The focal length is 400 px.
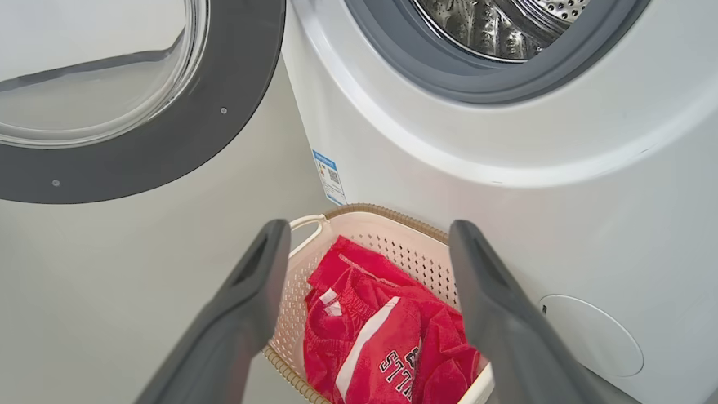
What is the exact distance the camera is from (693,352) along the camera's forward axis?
0.315 m

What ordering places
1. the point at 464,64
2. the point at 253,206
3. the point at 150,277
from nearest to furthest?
1. the point at 464,64
2. the point at 150,277
3. the point at 253,206

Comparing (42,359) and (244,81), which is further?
(42,359)

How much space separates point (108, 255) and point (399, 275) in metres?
0.540

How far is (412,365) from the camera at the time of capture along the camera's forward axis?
0.388 m

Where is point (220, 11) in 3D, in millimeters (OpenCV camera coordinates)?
(-147, -202, 405)

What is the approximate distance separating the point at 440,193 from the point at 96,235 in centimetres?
68.4

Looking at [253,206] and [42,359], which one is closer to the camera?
[42,359]

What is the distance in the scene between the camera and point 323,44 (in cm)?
47.6

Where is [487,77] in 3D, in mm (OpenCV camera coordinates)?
(109, -106, 333)

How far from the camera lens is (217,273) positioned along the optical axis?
2.128 feet

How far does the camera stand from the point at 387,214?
0.511 metres

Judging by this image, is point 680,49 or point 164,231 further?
point 164,231

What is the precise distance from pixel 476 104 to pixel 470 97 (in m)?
0.011

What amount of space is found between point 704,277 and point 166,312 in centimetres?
63.0

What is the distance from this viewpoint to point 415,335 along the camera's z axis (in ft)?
1.368

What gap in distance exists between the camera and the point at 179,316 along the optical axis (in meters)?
0.594

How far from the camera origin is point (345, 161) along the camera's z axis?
58.2 cm

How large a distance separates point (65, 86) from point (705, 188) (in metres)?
0.533

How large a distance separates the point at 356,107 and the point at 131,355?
0.452 m

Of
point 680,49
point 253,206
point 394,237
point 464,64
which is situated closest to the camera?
point 680,49

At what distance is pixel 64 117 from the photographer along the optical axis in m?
0.398

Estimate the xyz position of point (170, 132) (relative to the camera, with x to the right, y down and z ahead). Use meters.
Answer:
(-0.220, -0.081, 0.459)
